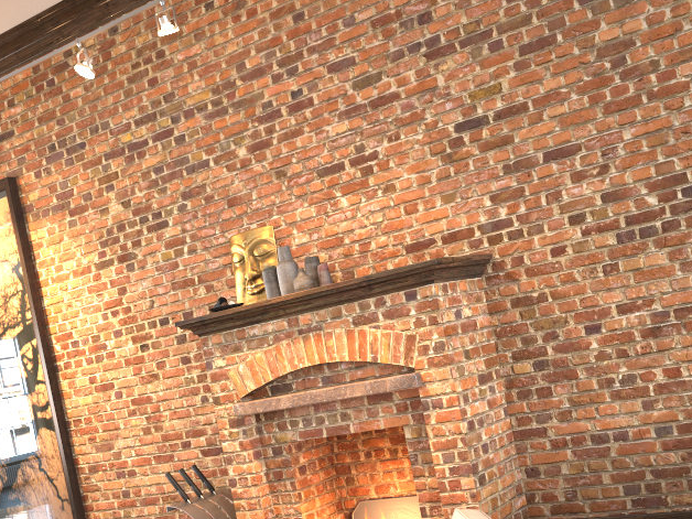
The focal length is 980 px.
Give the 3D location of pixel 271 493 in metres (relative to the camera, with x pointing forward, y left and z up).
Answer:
(6.20, 0.48, -1.49)

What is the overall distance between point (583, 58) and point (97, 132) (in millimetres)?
3892

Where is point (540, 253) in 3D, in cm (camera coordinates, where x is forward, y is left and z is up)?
(552, -111, 3)

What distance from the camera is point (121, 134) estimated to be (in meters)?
7.47

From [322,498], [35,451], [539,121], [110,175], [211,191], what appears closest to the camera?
[539,121]

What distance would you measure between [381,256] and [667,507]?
7.52ft

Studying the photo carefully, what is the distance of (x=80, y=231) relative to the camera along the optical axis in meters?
7.79

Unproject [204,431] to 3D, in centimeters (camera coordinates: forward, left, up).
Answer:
(714, 103, -125)

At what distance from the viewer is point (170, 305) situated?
7271mm

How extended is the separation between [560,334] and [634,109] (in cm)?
129

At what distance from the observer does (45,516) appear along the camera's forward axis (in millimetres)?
8196

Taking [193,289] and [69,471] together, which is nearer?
[193,289]

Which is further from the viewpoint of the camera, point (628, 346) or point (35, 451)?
point (35, 451)

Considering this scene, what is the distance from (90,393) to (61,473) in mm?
767

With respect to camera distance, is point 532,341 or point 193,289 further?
point 193,289

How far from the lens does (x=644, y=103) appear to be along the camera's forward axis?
5139 millimetres

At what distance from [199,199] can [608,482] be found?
11.3 ft

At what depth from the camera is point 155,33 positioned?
23.6 feet

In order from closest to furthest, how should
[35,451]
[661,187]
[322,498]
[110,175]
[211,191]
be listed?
1. [661,187]
2. [322,498]
3. [211,191]
4. [110,175]
5. [35,451]

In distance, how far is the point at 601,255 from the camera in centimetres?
531

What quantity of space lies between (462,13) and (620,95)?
1102mm

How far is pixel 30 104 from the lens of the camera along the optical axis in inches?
317

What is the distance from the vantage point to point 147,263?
291 inches
